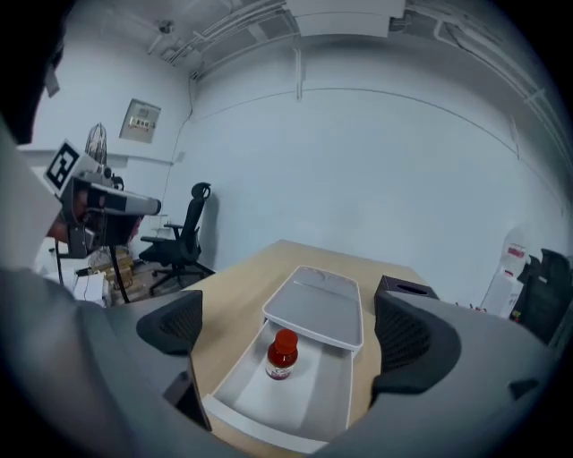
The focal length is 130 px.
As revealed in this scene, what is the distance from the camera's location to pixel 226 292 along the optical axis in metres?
0.37

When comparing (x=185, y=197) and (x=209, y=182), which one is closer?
(x=209, y=182)

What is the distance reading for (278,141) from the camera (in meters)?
1.05

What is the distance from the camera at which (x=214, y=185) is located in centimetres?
138.3

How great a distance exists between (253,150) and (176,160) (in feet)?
4.46

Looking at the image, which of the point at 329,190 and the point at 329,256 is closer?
the point at 329,256

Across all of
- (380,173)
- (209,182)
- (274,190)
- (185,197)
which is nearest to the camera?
(380,173)

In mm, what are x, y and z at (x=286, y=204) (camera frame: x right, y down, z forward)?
(8, -181, 1096)

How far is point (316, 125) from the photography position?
0.93 metres

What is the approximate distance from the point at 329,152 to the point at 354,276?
2.852 feet

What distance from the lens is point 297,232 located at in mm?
1086

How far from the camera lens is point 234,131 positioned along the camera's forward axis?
3.976 feet

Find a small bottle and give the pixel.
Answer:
[281,355]

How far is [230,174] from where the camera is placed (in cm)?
128.2

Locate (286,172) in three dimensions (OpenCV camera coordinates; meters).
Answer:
(0.001, -0.447, 1.065)

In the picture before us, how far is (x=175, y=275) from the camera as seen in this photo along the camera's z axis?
1165mm

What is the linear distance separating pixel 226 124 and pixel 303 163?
41.76 inches

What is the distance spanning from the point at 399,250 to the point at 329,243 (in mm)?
540
